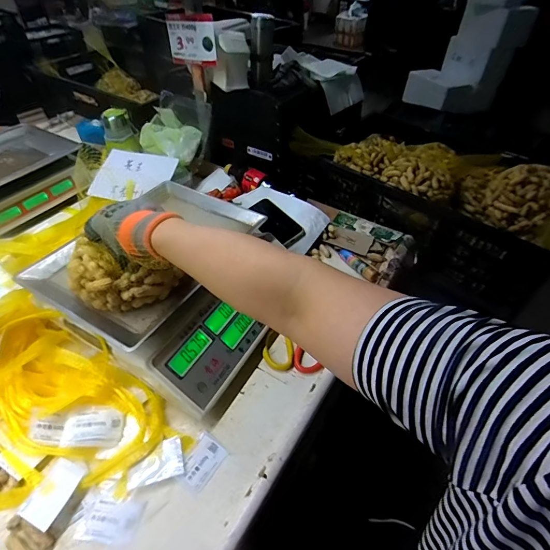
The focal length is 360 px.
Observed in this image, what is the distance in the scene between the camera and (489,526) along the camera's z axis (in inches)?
7.64

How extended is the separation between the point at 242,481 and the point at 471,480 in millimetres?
345

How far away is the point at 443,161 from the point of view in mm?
839

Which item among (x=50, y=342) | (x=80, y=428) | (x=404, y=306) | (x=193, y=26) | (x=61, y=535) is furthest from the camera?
(x=193, y=26)

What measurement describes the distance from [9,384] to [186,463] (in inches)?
11.39

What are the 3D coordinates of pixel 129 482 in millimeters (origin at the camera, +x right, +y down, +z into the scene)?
(-187, 268, 457)

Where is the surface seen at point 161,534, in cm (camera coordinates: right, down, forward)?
(-13.7, 31.4, 43.1)

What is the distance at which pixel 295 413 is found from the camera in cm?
51.5

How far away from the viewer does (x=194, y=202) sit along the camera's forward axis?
714mm

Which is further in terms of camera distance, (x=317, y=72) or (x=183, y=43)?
(x=317, y=72)

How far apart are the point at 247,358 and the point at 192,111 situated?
67.6 centimetres

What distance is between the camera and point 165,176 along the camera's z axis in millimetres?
855

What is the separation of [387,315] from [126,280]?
365 mm

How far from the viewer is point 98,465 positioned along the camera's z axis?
47.3 cm

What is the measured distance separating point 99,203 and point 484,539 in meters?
0.925

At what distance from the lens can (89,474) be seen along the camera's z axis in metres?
0.464

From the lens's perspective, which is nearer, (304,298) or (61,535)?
(304,298)

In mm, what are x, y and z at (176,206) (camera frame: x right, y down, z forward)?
(-199, -139, 720)

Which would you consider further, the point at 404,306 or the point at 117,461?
the point at 117,461

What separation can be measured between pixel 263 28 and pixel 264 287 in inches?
30.90

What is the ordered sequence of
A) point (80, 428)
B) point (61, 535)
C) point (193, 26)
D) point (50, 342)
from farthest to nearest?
point (193, 26) → point (50, 342) → point (80, 428) → point (61, 535)

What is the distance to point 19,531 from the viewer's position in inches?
16.71

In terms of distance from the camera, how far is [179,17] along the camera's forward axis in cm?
78.3
